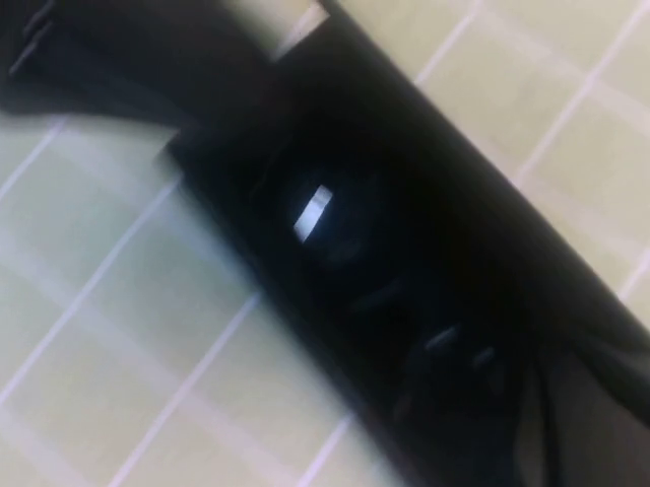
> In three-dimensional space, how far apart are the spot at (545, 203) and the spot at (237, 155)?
0.10 meters.
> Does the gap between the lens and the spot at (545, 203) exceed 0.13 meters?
Yes.
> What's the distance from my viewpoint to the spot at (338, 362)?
0.20 meters.
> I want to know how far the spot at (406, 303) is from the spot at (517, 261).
0.04 meters.
